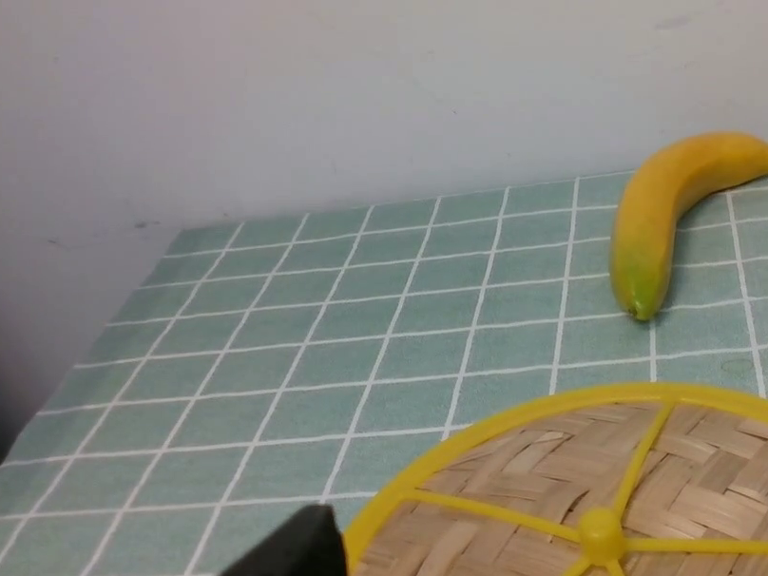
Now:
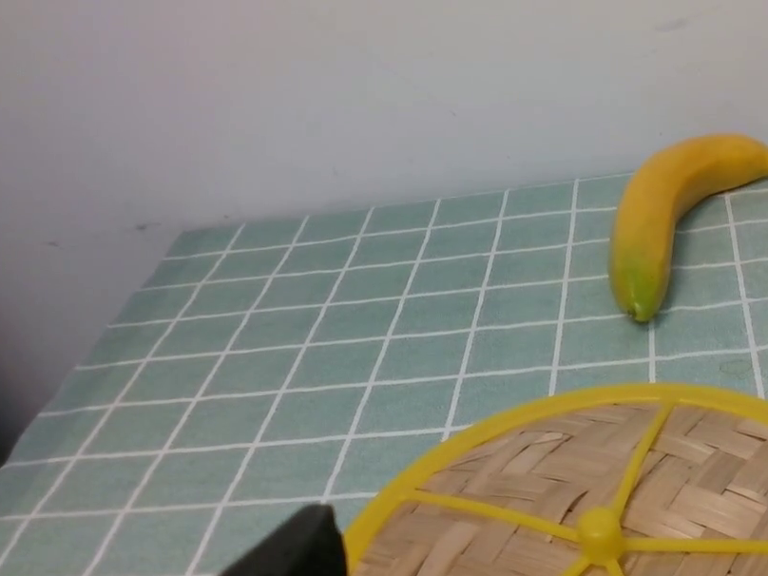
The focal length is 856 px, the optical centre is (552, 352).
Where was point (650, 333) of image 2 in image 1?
[651, 331]
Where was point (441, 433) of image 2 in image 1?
[441, 433]
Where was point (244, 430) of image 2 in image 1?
[243, 428]
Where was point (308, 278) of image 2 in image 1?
[307, 277]
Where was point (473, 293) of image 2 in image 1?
[474, 291]
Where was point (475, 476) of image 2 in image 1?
[475, 476]
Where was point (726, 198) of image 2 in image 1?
[728, 196]
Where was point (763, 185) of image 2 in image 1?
[765, 183]
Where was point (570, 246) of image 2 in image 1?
[571, 244]
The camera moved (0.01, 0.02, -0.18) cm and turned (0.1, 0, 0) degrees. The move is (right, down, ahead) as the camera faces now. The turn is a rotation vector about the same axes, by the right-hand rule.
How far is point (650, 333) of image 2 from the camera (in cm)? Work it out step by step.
Same point in image 1: (651, 331)
Lens distortion: small
Corrected for the turn = (651, 331) rotated by (-0.1, 0, 0) degrees = (651, 332)
Parallax in x = 651 - 650 = 1 px, too small to triangulate
Depth ≈ 39.9 cm
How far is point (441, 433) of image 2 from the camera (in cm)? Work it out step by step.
Same point in image 1: (441, 433)
Lens distortion: small
Corrected for the turn = (441, 433) rotated by (-0.1, 0, 0) degrees = (441, 435)
Parallax in y = 435 - 433 = 2 px, too small to triangulate
Depth ≈ 36.9 cm
